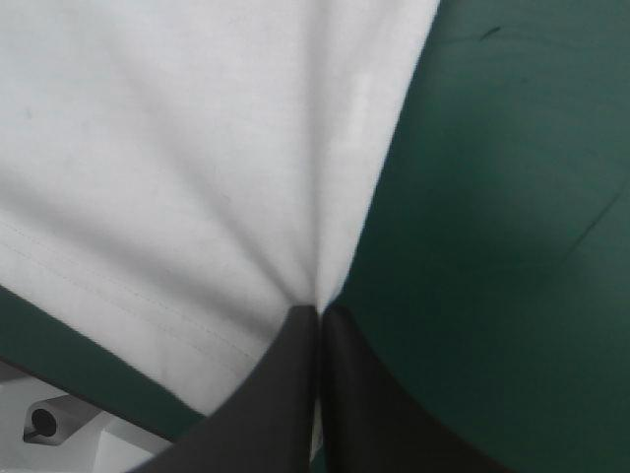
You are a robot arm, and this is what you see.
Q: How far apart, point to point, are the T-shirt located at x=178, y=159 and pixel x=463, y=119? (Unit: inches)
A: roughly 3.6 in
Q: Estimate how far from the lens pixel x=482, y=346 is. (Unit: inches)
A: roughly 6.2 in
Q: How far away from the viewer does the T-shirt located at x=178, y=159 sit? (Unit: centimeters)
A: roughly 16.0 cm
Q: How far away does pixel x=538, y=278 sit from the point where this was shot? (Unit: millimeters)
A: roughly 149 mm
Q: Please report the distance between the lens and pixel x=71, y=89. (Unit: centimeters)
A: roughly 16.6 cm
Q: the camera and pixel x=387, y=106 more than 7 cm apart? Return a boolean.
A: true
